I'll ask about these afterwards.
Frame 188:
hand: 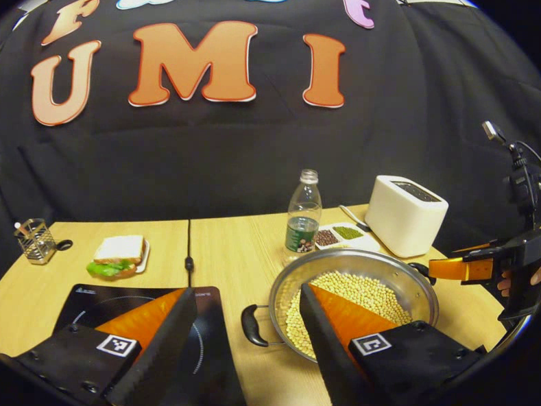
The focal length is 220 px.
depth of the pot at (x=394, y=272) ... 34.1 centimeters
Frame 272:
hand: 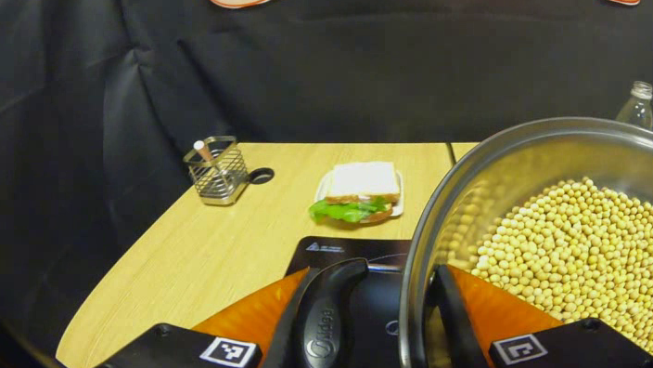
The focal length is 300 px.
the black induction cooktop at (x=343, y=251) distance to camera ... 33.7 centimeters
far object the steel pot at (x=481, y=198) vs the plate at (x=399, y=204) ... The plate
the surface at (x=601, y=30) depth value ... 33.6 centimeters
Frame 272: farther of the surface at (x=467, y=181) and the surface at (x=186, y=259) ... The surface at (x=186, y=259)
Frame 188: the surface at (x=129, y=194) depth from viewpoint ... 61.2 centimeters
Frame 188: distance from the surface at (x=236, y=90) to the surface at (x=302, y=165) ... 33.5 centimeters
